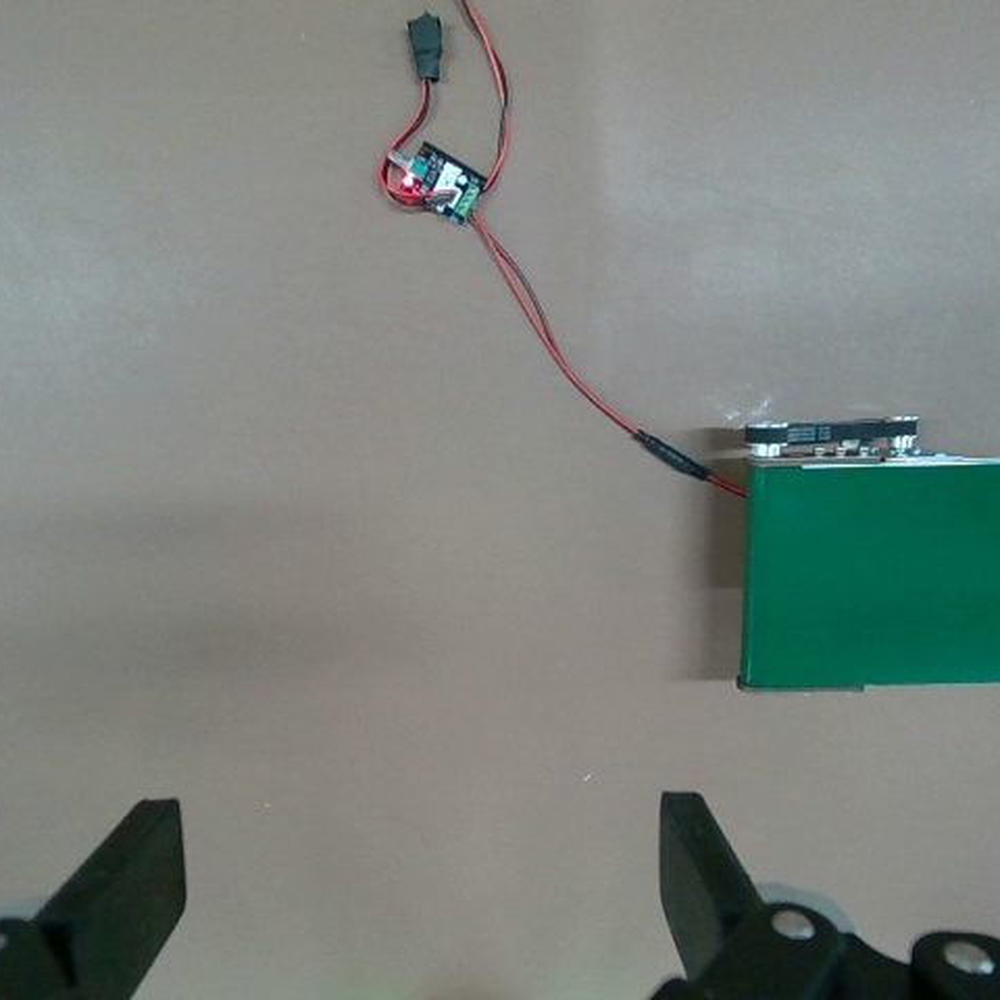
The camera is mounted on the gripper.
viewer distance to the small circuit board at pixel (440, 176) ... 53.4 cm.
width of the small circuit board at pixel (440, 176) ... 3.4 cm.
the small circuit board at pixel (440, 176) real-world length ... 4.9 cm.
